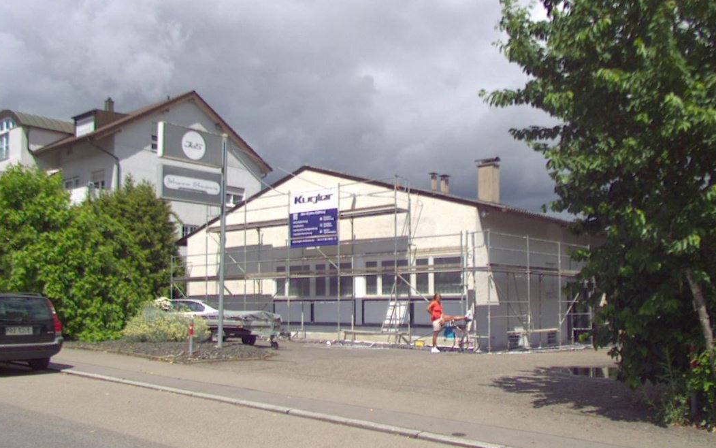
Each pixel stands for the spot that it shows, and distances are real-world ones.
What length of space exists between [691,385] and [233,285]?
22787mm

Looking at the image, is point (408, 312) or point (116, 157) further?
point (116, 157)

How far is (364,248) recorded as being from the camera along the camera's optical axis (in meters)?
24.2

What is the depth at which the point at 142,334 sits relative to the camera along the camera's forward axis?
1654 centimetres

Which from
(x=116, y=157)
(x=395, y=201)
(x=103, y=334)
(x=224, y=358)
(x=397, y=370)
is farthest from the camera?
(x=116, y=157)

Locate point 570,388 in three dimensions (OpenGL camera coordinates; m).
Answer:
(3.24, -2.43, -10.23)

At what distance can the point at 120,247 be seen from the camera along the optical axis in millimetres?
20361

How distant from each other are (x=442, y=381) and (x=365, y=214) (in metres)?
13.5

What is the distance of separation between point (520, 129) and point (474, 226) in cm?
1288

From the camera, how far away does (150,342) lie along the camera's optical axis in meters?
16.5

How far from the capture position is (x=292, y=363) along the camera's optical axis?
1478 cm

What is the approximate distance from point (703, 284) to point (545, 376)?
15.1 feet

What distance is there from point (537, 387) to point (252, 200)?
65.2 feet

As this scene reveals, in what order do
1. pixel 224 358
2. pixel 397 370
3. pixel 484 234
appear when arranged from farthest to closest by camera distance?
pixel 484 234 > pixel 224 358 > pixel 397 370

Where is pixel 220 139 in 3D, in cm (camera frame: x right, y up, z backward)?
(-324, 193, -1614)

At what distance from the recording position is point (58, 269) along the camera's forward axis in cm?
1792

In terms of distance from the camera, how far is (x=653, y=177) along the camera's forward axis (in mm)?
8513

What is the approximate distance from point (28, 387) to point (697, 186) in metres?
10.1

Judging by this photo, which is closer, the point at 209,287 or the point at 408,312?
the point at 408,312

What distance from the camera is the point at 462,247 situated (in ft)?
70.9

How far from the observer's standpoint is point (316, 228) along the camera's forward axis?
24.4 meters

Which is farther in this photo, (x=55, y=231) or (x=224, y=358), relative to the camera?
(x=55, y=231)

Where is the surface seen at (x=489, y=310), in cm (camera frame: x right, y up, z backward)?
(419, -270, -2160)
